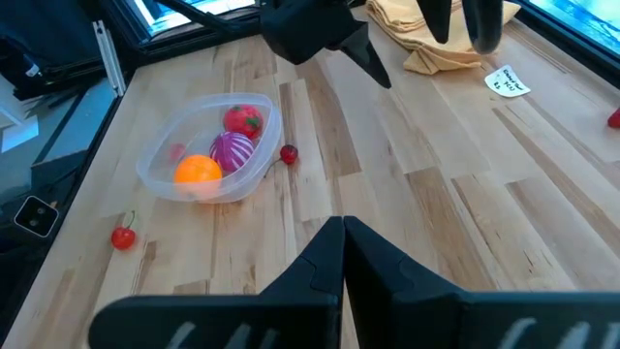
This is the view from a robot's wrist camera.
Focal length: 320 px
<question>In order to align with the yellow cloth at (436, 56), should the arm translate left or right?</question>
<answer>right</answer>
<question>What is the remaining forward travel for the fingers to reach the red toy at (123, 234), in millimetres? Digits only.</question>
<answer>220</answer>
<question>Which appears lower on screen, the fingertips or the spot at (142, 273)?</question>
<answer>the spot at (142, 273)</answer>
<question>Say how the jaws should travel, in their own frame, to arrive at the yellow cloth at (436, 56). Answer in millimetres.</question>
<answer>165 to the right / 57 up / 395 forward</answer>
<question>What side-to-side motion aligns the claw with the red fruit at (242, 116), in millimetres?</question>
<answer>108 to the left</answer>
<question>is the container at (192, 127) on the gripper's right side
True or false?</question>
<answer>false</answer>
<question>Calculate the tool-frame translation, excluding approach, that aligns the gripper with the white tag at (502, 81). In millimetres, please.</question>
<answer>242 to the right / 25 up</answer>
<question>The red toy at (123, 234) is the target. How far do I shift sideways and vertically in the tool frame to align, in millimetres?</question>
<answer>234 to the left / 135 down</answer>
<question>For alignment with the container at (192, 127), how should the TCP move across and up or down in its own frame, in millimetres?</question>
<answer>194 to the left / 42 down</answer>
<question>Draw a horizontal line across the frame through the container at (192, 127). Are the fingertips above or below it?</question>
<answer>below</answer>
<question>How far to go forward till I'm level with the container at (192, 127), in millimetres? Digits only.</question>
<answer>366</answer>
